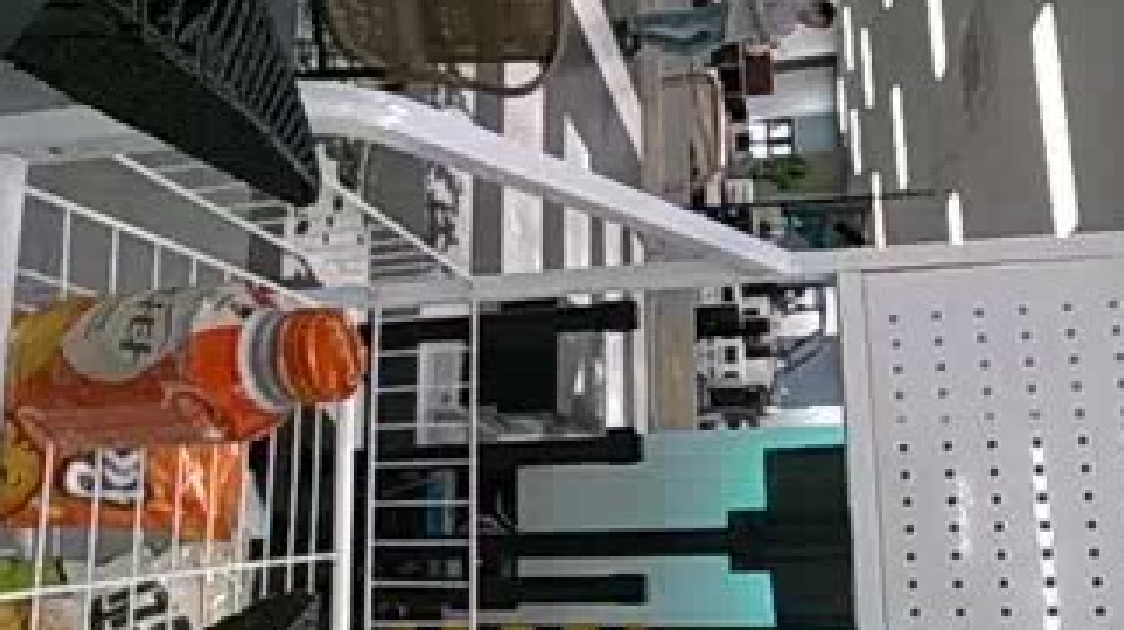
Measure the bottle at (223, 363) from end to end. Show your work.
Physical size ≈ 13.5 cm
Endpoints: (10, 379), (362, 354)
Size in the image = √((362 - 10)² + (379 - 354)²) = 353 px
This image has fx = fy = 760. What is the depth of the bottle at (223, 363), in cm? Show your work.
Depth = focal length × physical size / size in the image = 760 × 13.5 / 353 = 29.1 cm
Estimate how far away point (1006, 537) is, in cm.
43.5
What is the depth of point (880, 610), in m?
0.443
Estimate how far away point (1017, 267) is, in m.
0.454
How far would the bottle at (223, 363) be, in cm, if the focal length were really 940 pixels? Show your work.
Depth = focal length × physical size / size in the image = 940 × 13.5 / 353 = 35.9 cm
